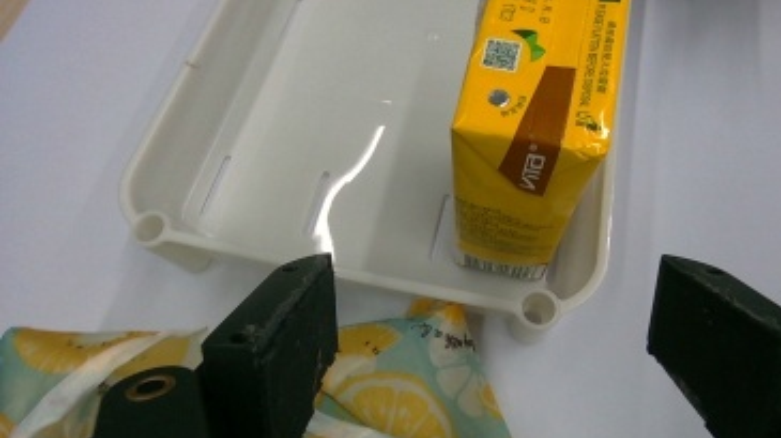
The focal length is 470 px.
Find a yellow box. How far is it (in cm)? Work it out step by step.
Pixel: (533, 120)
Edges: (453, 118), (607, 144)
Size in the image = sqrt((607 - 453)^2 + (144 - 118)^2) = 156 px
Actual size ≈ 3.9 cm
Depth = focal length * actual size / size in the image = 470 * 3.9 / 156 = 11.8 cm
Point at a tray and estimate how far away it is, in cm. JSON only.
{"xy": [287, 167], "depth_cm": 24.5}
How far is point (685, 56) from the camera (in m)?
0.262
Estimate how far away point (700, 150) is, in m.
0.240
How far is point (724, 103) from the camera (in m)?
0.249
